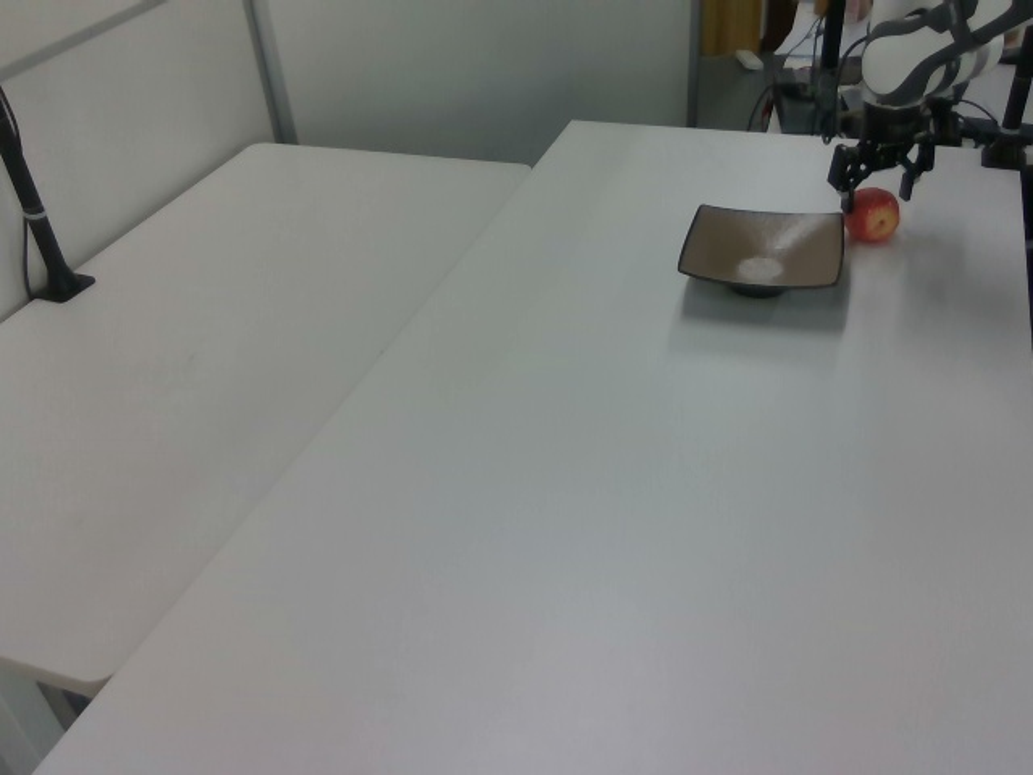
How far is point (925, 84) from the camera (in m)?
1.160
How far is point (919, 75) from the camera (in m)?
1.149
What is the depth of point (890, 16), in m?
1.247
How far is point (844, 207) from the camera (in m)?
1.440
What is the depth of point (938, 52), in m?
1.115
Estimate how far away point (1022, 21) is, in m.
1.036
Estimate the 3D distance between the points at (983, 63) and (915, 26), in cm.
12.7
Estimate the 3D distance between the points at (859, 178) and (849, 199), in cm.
3.7
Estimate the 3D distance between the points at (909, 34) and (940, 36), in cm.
4.2
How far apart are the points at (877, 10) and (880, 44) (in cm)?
12.1
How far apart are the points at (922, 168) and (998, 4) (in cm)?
40.7
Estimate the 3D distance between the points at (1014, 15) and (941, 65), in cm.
10.2
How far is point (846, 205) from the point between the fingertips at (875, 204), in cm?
5.3
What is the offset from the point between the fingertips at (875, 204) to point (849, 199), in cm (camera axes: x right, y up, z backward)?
-4.7, 0.2, 2.6
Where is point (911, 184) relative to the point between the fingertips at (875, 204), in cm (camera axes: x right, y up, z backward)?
4.4, 2.4, 2.1
